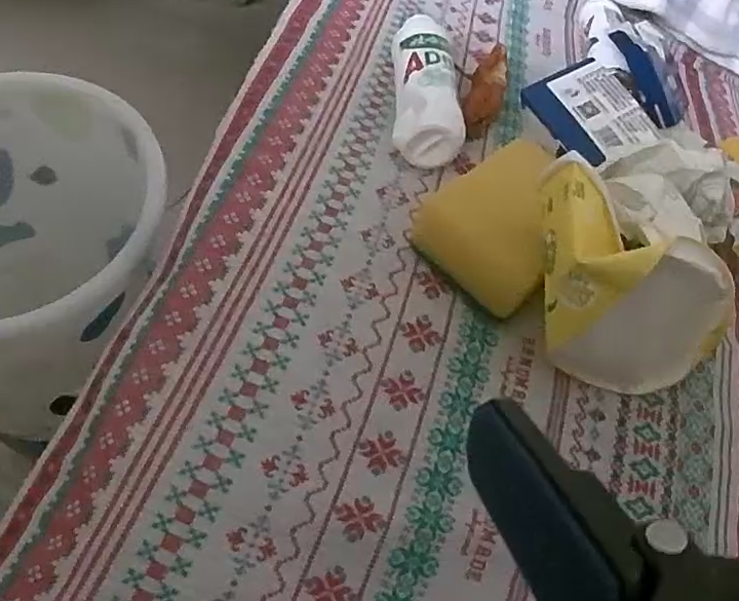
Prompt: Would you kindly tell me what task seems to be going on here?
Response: Probably clearing rubbish off the table

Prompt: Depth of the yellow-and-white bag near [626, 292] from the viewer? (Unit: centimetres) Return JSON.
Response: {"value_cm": 20.9}

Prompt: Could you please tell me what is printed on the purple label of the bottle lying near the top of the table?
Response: The label on that bottle isn't purple; it is white and green with the red letter "A" and a green "D" visible.

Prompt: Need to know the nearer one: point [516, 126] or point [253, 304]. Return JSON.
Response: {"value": "point [253, 304]"}

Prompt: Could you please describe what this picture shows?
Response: A dark gripper reaches over a table with a patterned cloth, where a bottle, packaging and other items are scattered, with a round bin beside it.

